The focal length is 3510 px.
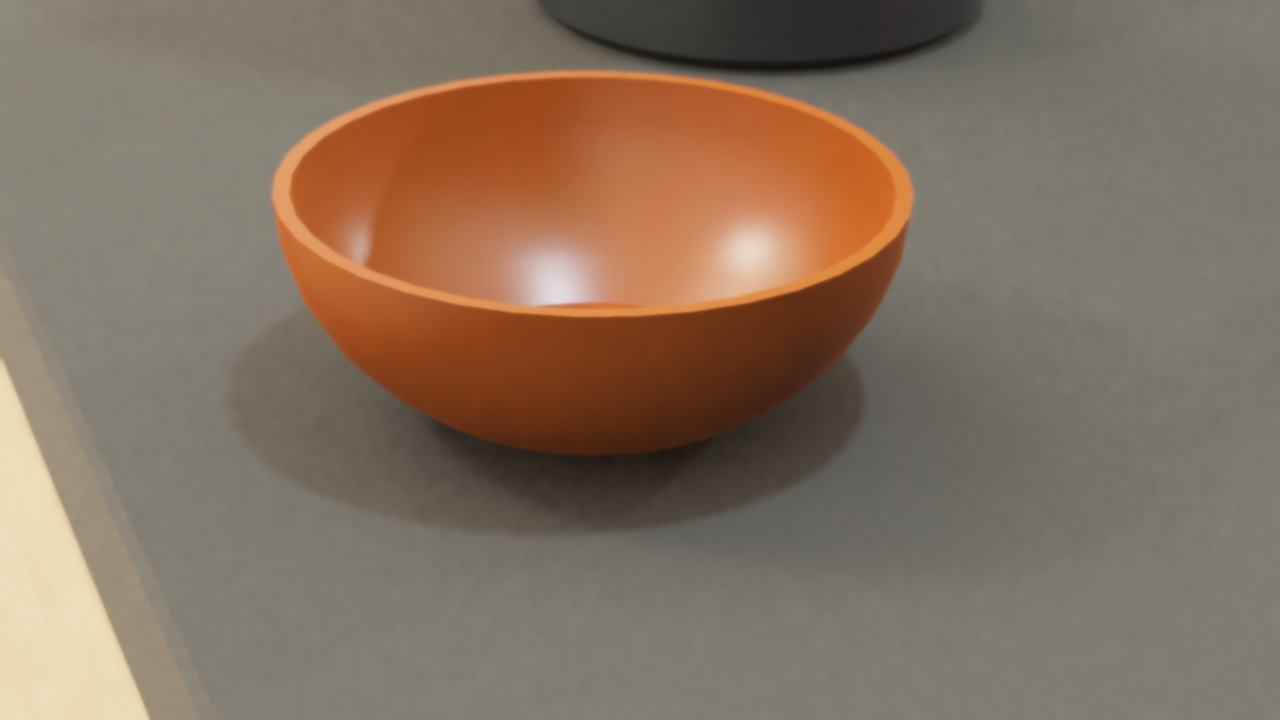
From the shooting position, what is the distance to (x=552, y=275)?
2.221ft

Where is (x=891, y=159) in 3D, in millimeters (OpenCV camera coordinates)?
(46, -37, 643)

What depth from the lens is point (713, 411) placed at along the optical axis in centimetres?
60.1

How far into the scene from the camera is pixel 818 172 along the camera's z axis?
0.664 m

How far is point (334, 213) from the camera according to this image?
0.652m

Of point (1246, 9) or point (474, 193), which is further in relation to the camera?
point (1246, 9)

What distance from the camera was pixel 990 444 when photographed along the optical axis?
63.2 cm

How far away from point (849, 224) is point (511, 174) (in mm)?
70

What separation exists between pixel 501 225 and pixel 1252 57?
0.222 metres

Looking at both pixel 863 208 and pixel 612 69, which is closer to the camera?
pixel 863 208

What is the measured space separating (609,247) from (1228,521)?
0.140 meters

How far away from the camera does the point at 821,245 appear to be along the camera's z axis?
659 mm

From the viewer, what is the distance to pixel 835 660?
56.1 centimetres

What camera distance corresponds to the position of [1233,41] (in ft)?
2.708

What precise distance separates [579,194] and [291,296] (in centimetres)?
6.0

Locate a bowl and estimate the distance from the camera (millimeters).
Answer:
(592, 237), 681 millimeters

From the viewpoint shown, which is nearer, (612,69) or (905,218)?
(905,218)

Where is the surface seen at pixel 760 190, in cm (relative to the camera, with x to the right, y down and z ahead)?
(2.3, -3.3, 67.3)
